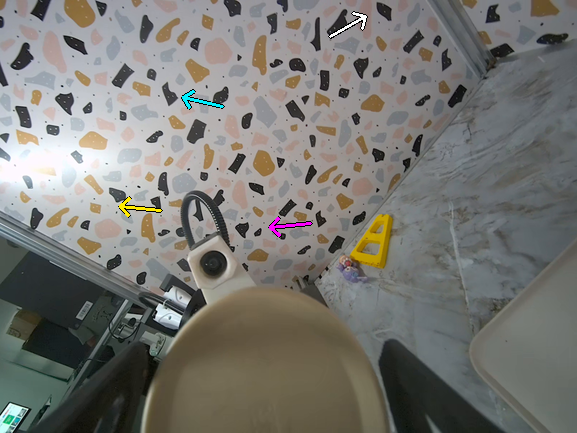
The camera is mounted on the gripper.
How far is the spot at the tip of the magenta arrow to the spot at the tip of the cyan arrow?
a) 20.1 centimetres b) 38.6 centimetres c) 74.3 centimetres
b) 38.6 centimetres
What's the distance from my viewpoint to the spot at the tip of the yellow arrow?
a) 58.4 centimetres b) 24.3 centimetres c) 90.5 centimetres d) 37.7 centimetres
a) 58.4 centimetres
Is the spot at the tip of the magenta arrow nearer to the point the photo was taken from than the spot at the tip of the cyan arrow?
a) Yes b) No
b) No
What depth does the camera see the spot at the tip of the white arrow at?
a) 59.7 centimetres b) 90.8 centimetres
a) 59.7 centimetres
